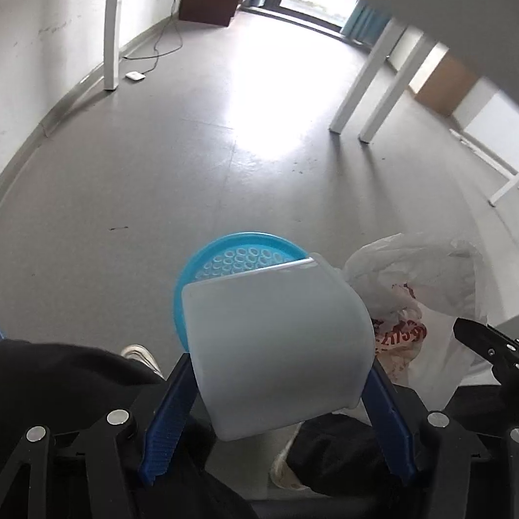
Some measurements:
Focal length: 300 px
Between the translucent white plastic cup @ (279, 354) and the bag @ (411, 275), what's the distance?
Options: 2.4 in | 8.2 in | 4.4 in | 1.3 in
4.4 in

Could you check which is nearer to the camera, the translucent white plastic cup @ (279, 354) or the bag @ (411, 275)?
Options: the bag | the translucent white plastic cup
the translucent white plastic cup

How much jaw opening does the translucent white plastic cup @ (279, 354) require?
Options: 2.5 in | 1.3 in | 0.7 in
2.5 in

